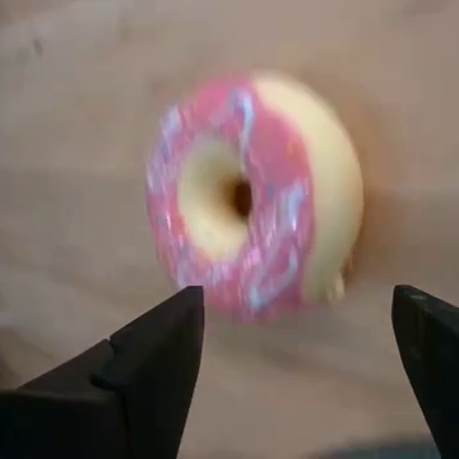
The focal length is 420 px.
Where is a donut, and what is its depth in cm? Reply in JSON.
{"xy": [255, 177], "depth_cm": 12.7}
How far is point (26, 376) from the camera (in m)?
0.301
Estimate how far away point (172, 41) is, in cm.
17.9
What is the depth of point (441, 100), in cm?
12.0
